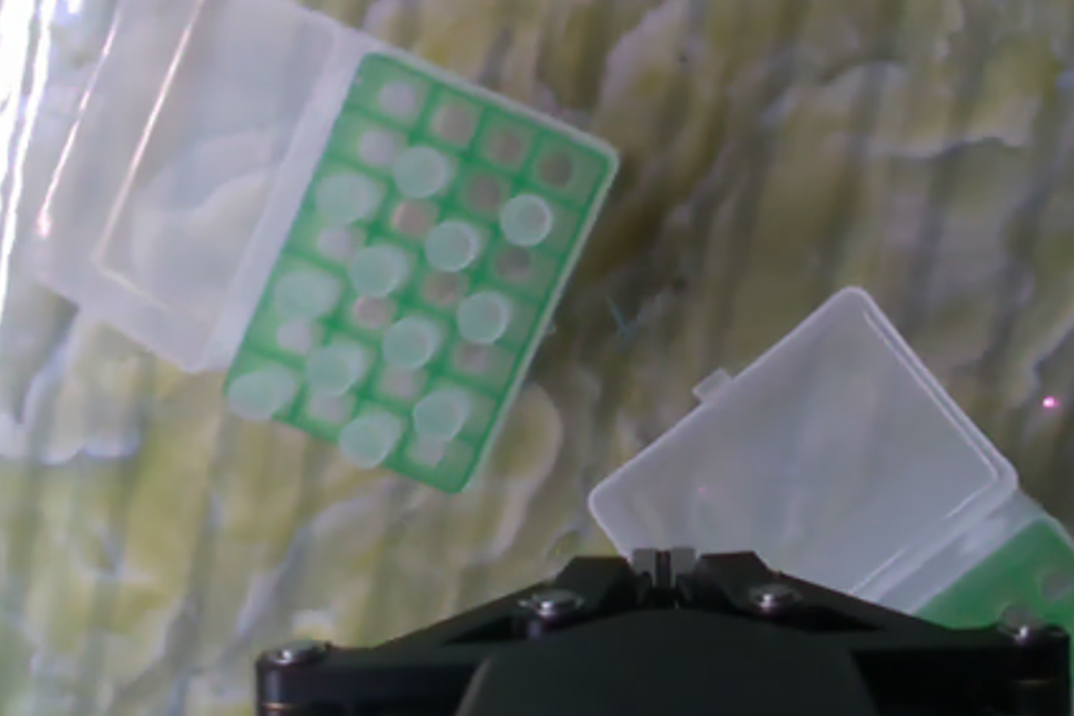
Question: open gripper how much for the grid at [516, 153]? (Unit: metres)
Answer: 0.084

